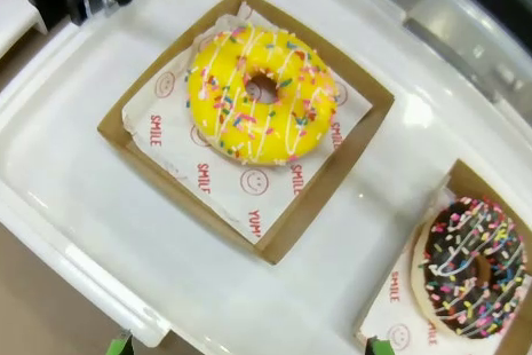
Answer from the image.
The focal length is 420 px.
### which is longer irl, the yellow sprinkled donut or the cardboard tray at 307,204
The cardboard tray.

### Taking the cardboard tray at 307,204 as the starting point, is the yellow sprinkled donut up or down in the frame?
Up.

